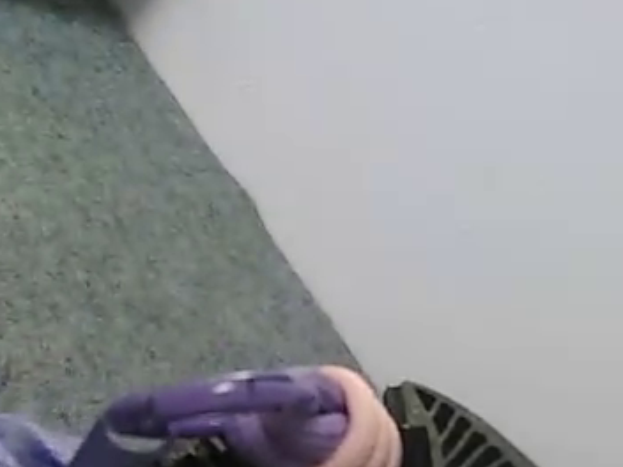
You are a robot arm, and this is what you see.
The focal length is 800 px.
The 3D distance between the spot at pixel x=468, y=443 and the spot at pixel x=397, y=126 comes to 40.4 cm.
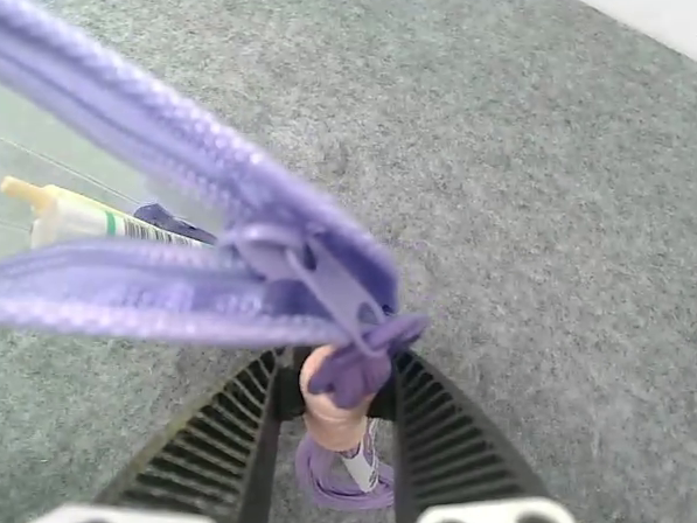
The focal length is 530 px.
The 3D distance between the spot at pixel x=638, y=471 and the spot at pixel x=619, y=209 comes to 14.4 cm.
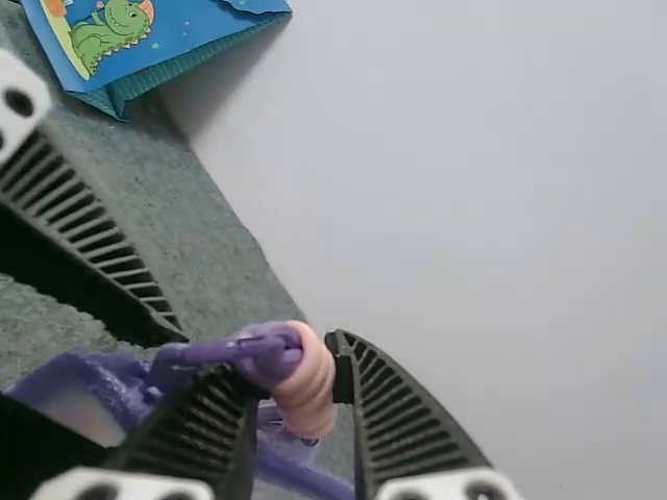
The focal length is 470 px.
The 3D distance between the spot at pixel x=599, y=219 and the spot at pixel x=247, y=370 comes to 42.0 cm.
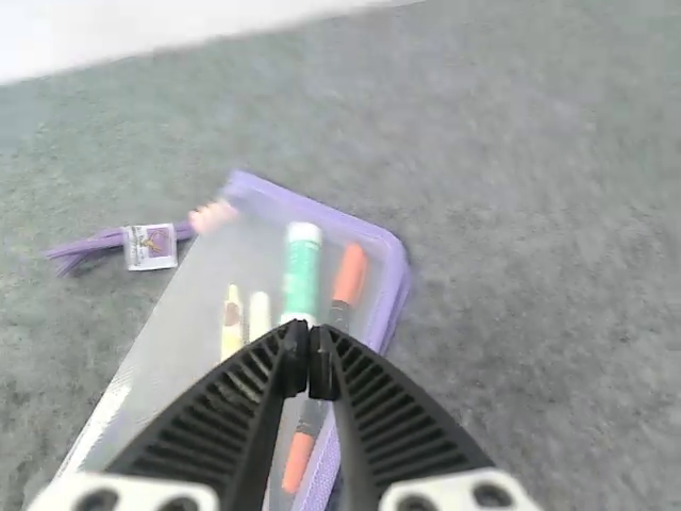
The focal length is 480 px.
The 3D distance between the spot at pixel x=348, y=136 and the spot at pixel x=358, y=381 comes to 27.2 cm.
